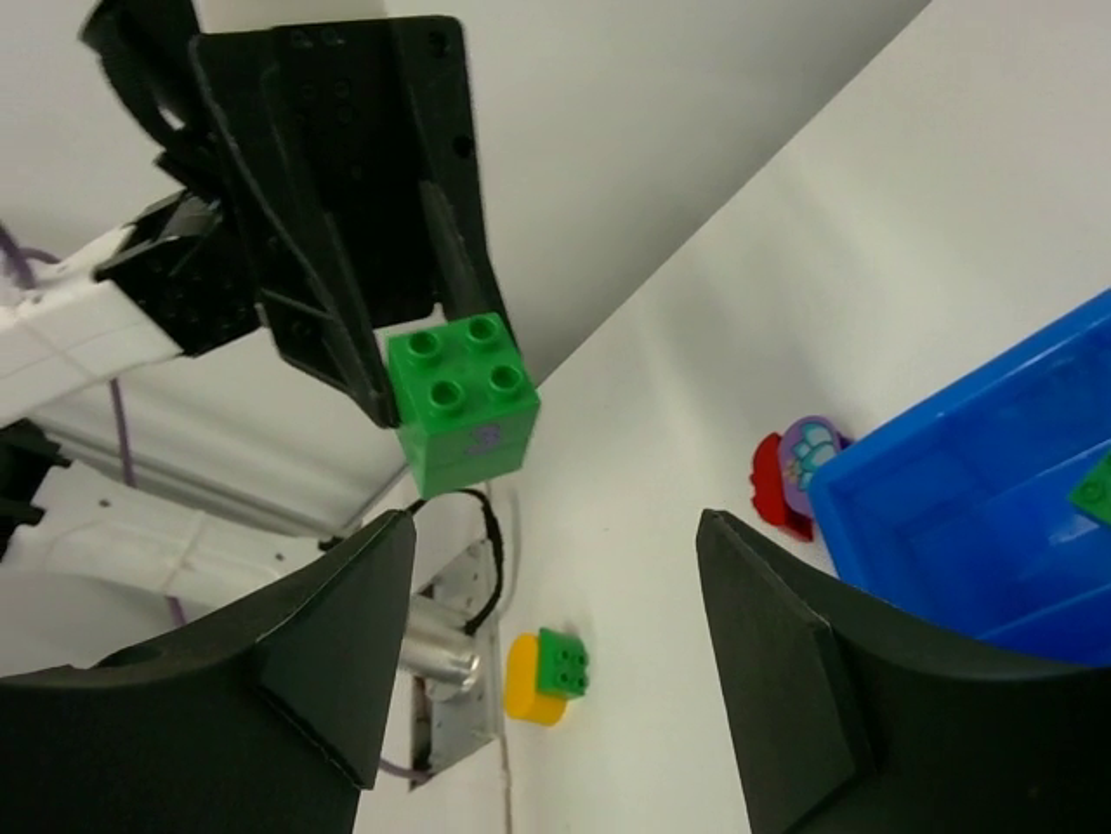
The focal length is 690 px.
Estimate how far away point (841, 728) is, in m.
0.074
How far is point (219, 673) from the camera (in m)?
0.066
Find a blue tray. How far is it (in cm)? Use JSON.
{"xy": [946, 516], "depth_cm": 34.2}
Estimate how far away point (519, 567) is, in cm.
62.5
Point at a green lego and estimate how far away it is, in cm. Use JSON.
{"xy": [469, 400], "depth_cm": 17.1}
